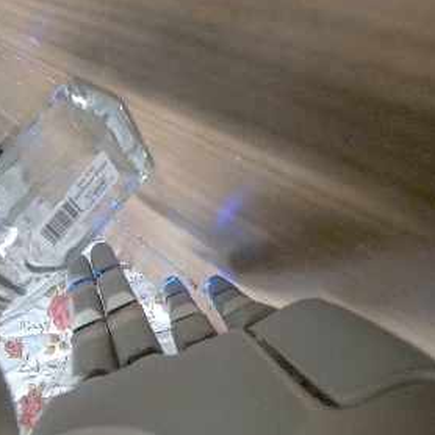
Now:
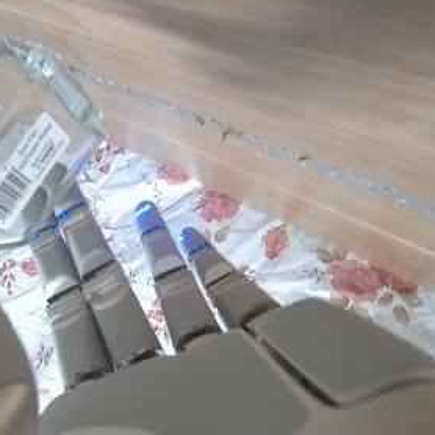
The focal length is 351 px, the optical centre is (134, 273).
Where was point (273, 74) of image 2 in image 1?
[250, 291]
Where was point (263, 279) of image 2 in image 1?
hidden
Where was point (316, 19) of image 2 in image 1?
[279, 282]
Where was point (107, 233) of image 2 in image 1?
hidden
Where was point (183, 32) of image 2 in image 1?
[185, 235]
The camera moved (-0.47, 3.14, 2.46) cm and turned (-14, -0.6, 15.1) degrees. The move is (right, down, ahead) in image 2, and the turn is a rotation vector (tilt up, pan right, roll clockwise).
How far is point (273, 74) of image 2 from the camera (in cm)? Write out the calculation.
Same point in image 1: (250, 291)
Lens distortion: small, but non-square pixels can throw off triangulation
Depth ≈ 16.5 cm
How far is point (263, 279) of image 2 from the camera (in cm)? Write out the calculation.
Same point in image 1: hidden, so can't triangulate
Depth ≈ 48.4 cm
